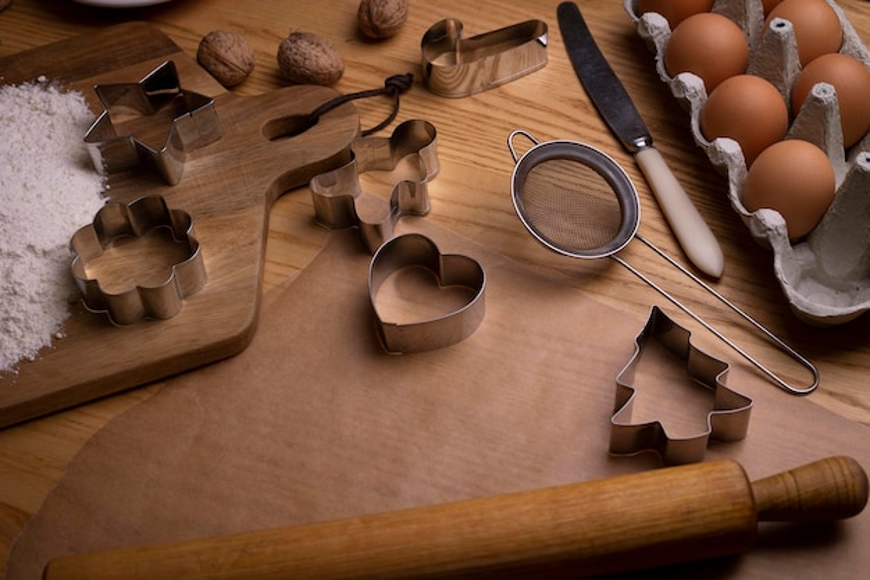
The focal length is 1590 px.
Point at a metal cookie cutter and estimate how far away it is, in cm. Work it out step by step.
Pixel: (698, 370)
Edges: (666, 315), (680, 463)
Size in the image = √((680 − 666)² + (463 − 315)²) = 149 px
True size ≈ 6.9 cm
Depth = focal length × true size ÷ size in the image = 1590 × 6.9 ÷ 149 = 73.6 cm
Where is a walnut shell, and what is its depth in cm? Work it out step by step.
Pixel: (309, 60)
Edges: (278, 47), (343, 73)
Size in the image = √((343 − 278)² + (73 − 47)²) = 70 px
True size ≈ 3.9 cm
Depth = focal length × true size ÷ size in the image = 1590 × 3.9 ÷ 70 = 88.6 cm
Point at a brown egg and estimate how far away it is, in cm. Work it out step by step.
Pixel: (791, 184)
Edges: (766, 149), (819, 220)
Size in the image = √((819 − 766)² + (220 − 149)²) = 89 px
True size ≈ 4.2 cm
Depth = focal length × true size ÷ size in the image = 1590 × 4.2 ÷ 89 = 75.0 cm
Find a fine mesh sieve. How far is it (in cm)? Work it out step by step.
Pixel: (602, 223)
Edges: (507, 142), (813, 390)
Size in the image = √((813 − 507)² + (390 − 142)²) = 394 px
True size ≈ 20.1 cm
Depth = focal length × true size ÷ size in the image = 1590 × 20.1 ÷ 394 = 81.1 cm
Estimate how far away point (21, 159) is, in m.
0.825
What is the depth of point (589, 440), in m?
0.738
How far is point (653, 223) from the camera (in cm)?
81.5
